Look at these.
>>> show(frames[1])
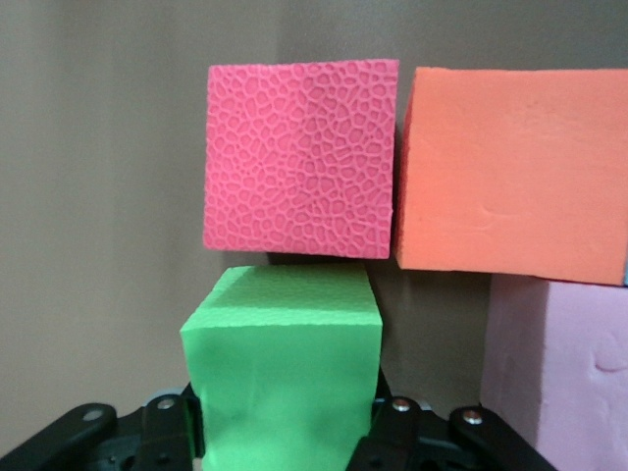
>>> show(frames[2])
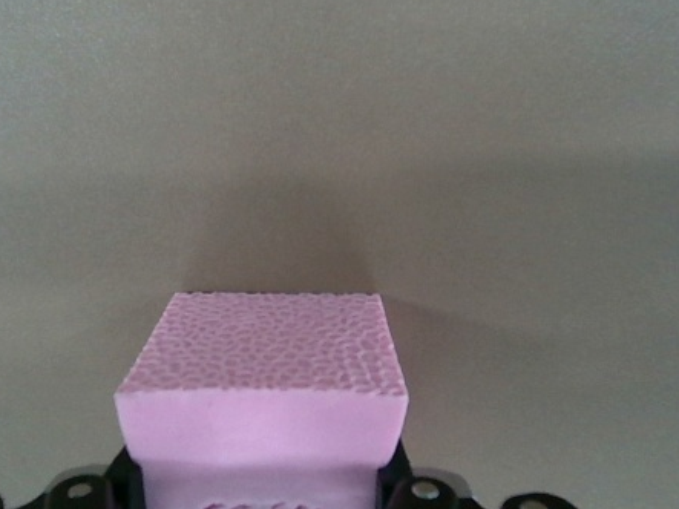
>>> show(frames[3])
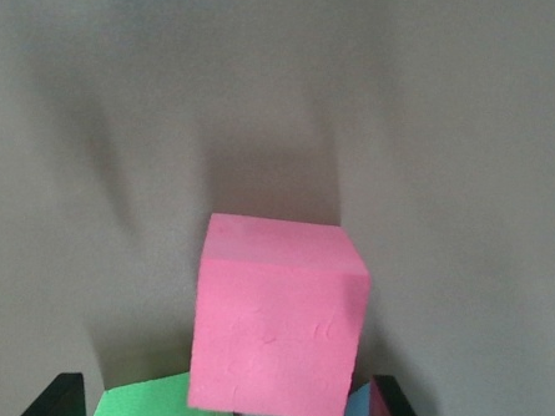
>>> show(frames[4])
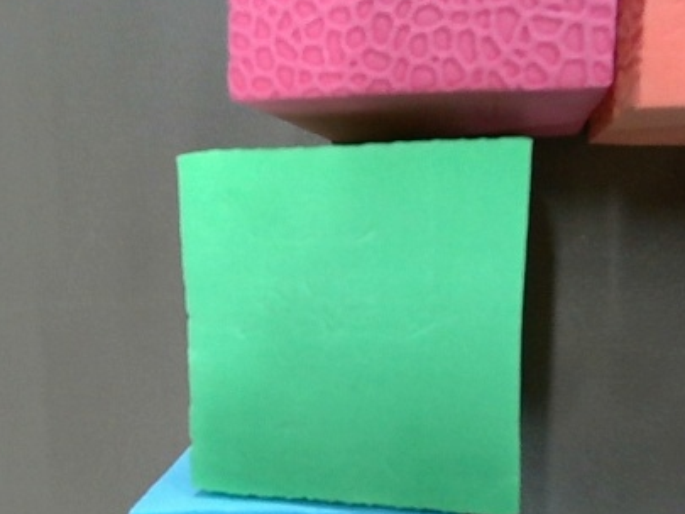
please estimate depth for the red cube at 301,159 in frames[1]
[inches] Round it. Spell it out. five inches
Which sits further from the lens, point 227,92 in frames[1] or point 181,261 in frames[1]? point 181,261 in frames[1]
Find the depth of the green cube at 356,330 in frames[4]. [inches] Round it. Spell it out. four inches
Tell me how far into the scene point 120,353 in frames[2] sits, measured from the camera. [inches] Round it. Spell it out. seven inches
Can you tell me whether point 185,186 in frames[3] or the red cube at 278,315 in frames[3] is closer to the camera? the red cube at 278,315 in frames[3]
